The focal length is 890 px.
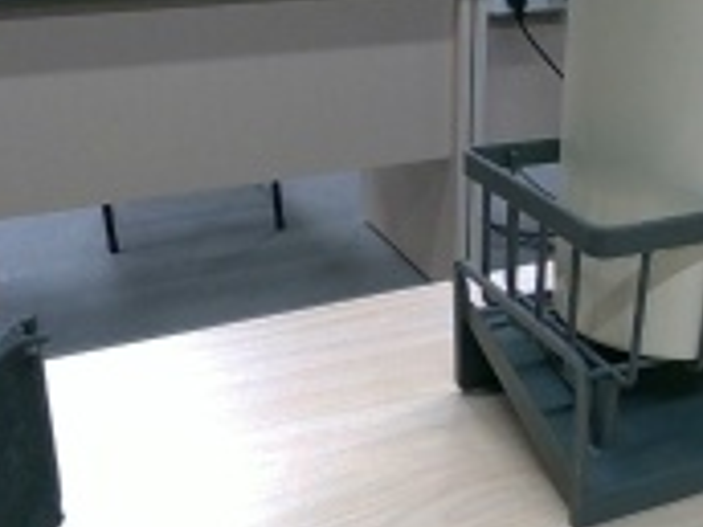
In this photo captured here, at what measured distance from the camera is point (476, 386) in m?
0.36

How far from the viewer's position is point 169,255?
2148 millimetres

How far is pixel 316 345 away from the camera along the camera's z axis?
405 mm

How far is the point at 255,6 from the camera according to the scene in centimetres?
146.8

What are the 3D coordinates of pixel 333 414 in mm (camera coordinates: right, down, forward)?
(-7, 60, 352)

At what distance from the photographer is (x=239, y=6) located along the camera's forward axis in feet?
4.79

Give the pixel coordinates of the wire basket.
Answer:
[594, 447]

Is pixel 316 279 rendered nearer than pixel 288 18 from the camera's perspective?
No

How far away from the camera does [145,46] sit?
4.709ft

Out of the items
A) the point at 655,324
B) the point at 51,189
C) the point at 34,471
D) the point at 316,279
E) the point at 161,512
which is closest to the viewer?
the point at 34,471

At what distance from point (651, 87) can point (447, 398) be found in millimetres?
158

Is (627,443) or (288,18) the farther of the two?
(288,18)

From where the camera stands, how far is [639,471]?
286 millimetres

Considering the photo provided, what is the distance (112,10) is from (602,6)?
1.26m

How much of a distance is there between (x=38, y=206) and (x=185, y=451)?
49.30 inches

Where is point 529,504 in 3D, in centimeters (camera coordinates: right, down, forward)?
(6.0, 8.2, 29.6)

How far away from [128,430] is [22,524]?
268 millimetres

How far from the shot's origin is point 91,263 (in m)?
2.12
